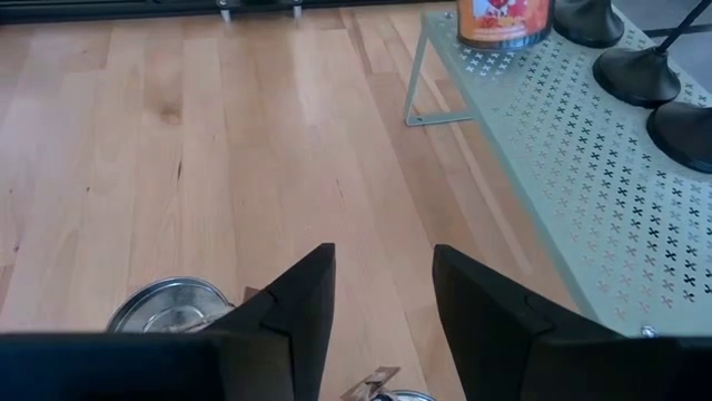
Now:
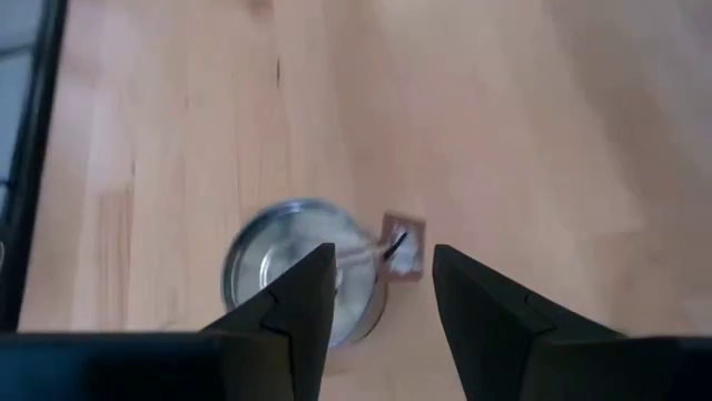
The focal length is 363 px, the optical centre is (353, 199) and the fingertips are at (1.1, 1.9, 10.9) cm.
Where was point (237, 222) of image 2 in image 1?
[123, 297]
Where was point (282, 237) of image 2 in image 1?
[163, 307]
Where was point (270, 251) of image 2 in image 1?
[152, 318]
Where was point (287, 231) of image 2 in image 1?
[168, 301]
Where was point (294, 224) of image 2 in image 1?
[174, 295]
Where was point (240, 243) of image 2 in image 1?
[122, 314]
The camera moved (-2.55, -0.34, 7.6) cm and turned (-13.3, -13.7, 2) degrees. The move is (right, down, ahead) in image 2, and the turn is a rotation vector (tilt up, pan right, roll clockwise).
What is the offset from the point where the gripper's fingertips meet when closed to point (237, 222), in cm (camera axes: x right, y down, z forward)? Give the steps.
In image 1: (123, 297)
Lens distortion: small, but the point shifts too little to triangulate reliably
Estimated depth ≈ 28.5 cm
Right of the camera = (x - centre x) × depth / focal length = (237 - 353) × 28.5 / 363 = -9.1 cm
Down from the camera = (y - centre y) × depth / focal length = (222 - 199) × 28.5 / 363 = 1.8 cm
Offset = (right, down, depth) - fingertips = (-9.1, 1.8, 28.5) - (1.1, 1.9, 10.9) = (-10.2, -0.1, 17.6) cm
Would closing now pinch that exact spot? no
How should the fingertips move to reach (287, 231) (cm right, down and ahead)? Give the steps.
In image 1: (168, 301)
Lens distortion: small, but the point shifts too little to triangulate reliably
Estimated depth ≈ 18.6 cm
Right of the camera = (x - centre x) × depth / focal length = (287 - 353) × 18.6 / 363 = -3.4 cm
Down from the camera = (y - centre y) × depth / focal length = (231 - 199) × 18.6 / 363 = 1.6 cm
Offset = (right, down, depth) - fingertips = (-3.4, 1.6, 18.6) - (1.1, 1.9, 10.9) = (-4.5, -0.3, 7.7) cm
Would closing now pinch that exact spot? no
